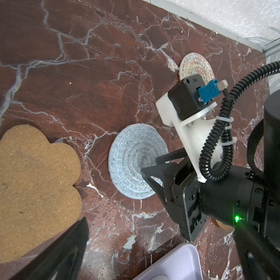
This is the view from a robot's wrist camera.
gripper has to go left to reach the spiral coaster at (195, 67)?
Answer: No.
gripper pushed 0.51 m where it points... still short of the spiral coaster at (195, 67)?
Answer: No.
